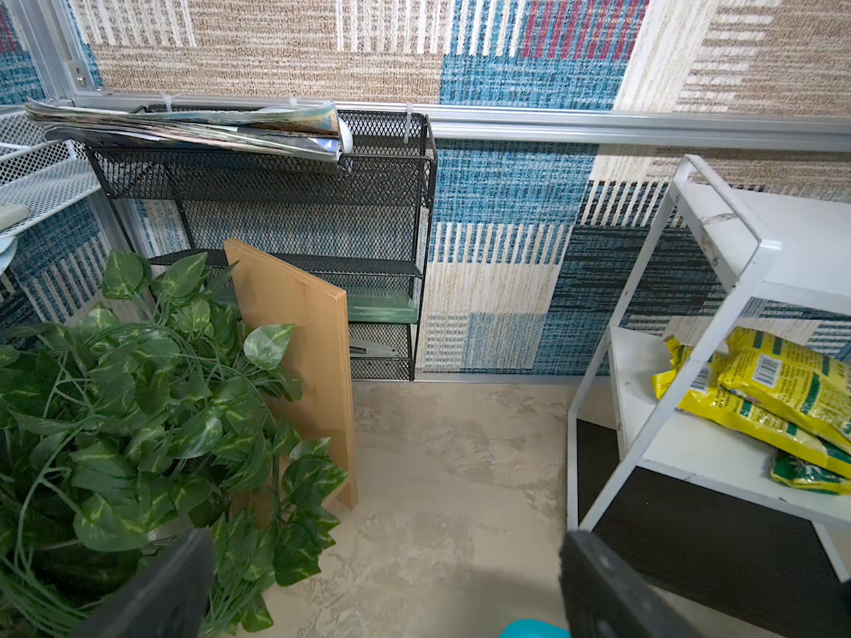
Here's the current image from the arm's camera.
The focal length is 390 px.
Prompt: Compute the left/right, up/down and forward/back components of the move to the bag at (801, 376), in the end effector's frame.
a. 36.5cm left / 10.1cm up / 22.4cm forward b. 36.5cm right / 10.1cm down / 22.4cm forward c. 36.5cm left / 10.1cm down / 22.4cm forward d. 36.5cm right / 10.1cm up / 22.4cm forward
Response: b. 36.5cm right / 10.1cm down / 22.4cm forward

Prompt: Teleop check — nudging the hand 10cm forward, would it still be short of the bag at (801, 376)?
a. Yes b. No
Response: a. Yes

